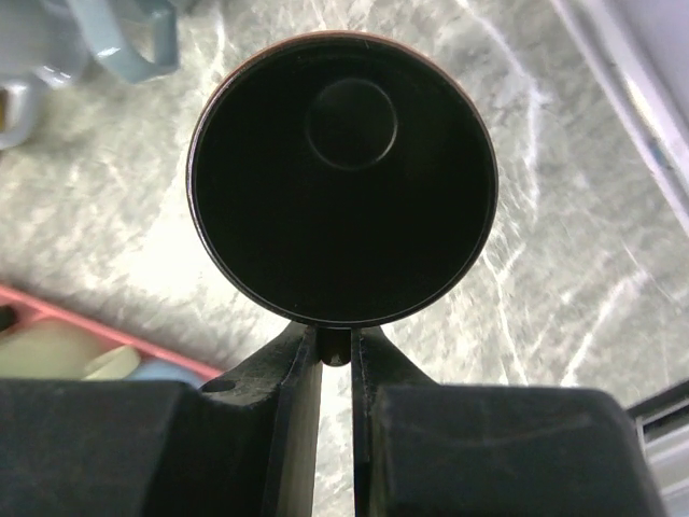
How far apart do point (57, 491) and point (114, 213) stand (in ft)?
0.99

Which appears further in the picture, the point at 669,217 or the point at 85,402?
the point at 669,217

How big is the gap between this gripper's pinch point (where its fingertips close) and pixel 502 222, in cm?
15.9

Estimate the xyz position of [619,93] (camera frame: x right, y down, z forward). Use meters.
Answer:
(0.153, -0.093, 0.240)

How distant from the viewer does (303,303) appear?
0.362ft

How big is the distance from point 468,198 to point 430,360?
0.21 meters

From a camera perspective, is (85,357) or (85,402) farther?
(85,357)

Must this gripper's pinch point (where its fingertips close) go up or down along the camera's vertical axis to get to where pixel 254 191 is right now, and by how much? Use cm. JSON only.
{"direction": "up", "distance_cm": 3.7}

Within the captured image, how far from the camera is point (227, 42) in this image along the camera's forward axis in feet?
0.83

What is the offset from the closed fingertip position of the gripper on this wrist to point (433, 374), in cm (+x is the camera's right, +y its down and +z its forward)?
(6.3, 6.5, 15.1)

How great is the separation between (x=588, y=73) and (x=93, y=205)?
1.069 ft

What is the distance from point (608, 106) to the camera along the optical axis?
0.792ft

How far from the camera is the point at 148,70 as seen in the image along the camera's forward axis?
0.578ft

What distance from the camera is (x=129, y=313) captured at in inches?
12.29

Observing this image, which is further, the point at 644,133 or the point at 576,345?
the point at 576,345

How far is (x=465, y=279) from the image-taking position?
279 millimetres

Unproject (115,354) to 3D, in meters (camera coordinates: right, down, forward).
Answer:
(-0.163, 0.068, 0.289)

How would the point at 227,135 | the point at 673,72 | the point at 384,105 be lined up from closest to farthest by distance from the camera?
the point at 227,135 < the point at 384,105 < the point at 673,72

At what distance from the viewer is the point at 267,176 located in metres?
0.12

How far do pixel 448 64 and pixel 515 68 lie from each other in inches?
1.50

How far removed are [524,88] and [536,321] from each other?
147mm

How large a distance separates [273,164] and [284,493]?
88mm

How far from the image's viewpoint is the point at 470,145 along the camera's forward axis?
10.2cm

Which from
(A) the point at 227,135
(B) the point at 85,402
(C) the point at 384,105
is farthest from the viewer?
(C) the point at 384,105

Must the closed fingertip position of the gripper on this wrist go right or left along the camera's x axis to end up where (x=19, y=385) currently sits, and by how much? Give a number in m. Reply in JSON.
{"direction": "left", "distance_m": 0.022}

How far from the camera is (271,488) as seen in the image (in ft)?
0.20

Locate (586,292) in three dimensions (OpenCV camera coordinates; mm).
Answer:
(151, 23, 273)
